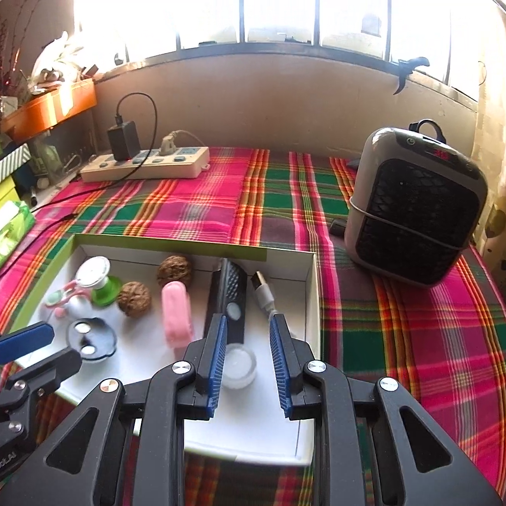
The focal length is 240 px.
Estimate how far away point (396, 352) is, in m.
0.15
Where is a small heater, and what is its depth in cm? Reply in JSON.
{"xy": [417, 202], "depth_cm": 14.2}
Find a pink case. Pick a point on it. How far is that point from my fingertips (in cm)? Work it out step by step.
Where the fingertips would meet: at (247, 327), depth ≈ 12.9 cm
Pink case: at (174, 299), depth ≈ 16.3 cm
Ahead = object depth - fingertip depth = 16.3 - 12.9 = 3.4 cm
Right of the fingertips ≈ -5.1 cm
Down from the fingertips ≈ -0.9 cm
Distance = sqrt(ahead^2 + right^2 + down^2) = sqrt(3.4^2 + (-5.1)^2 + (-0.9)^2) = 6.2 cm
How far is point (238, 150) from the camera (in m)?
0.42
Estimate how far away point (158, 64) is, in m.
0.36
